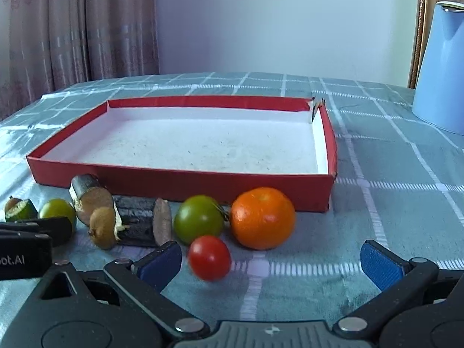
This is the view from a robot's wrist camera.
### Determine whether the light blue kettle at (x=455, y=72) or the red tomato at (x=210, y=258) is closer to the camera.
The red tomato.

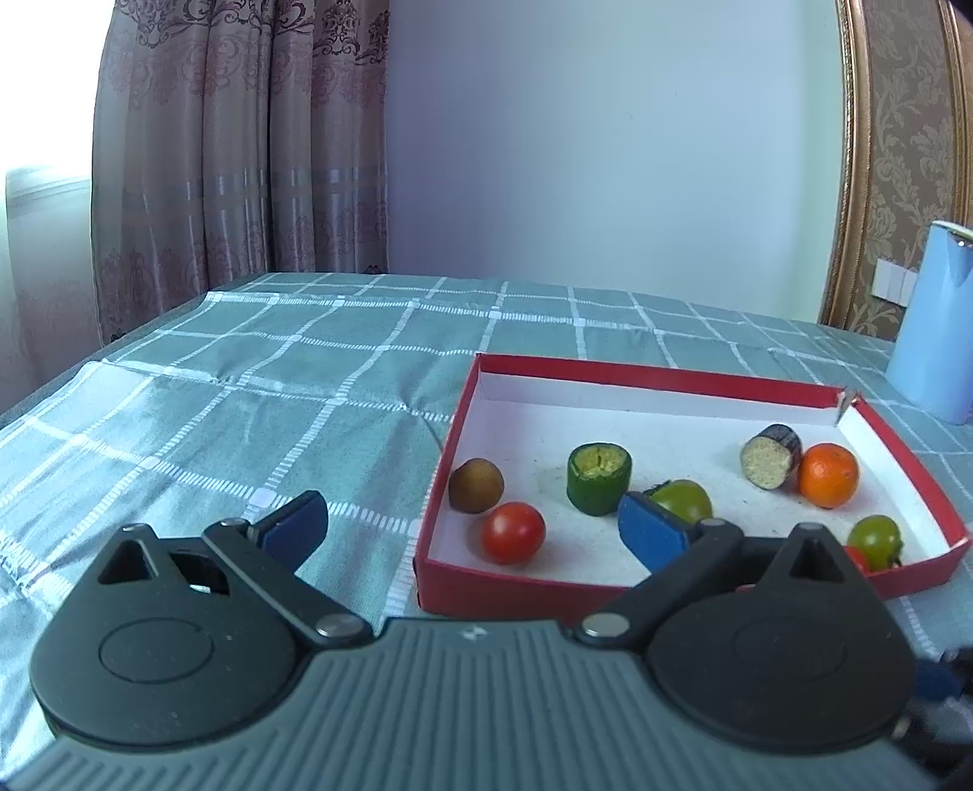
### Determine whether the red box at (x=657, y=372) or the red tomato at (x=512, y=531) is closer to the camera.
The red tomato.

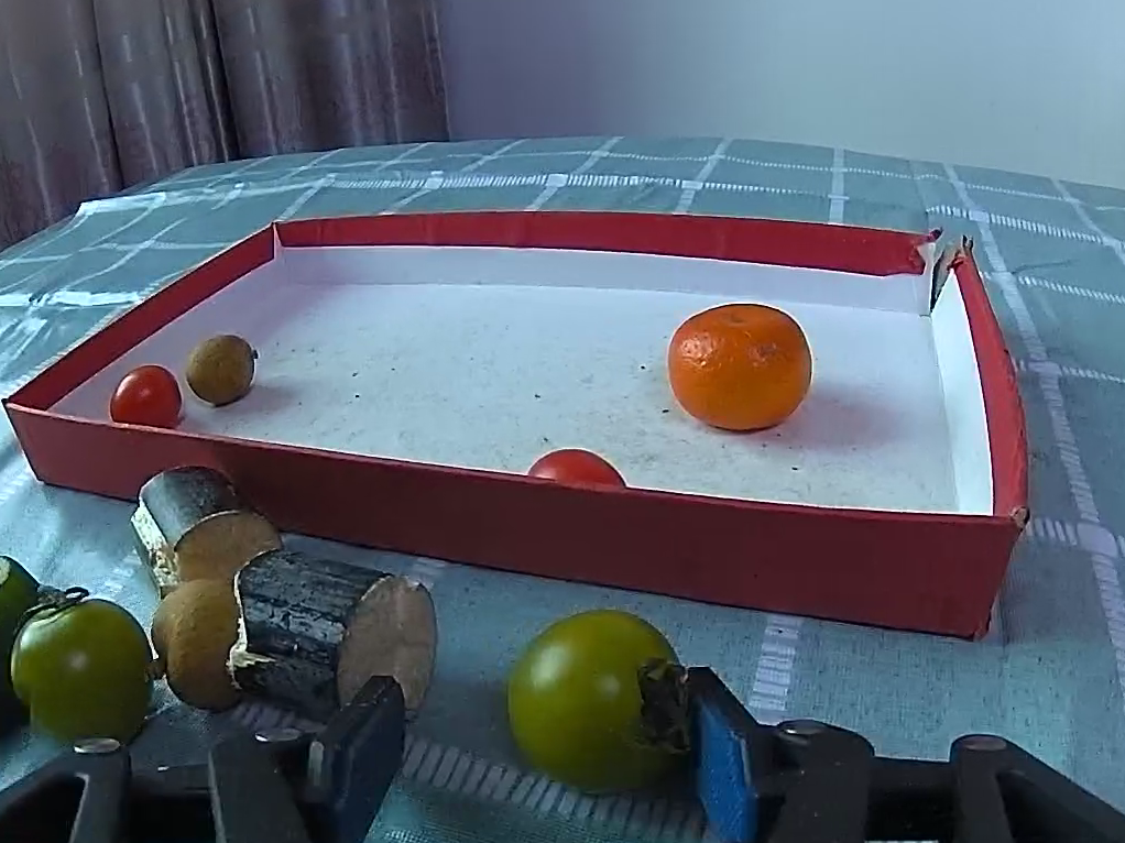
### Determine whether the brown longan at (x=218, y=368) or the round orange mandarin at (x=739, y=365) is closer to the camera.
The round orange mandarin.

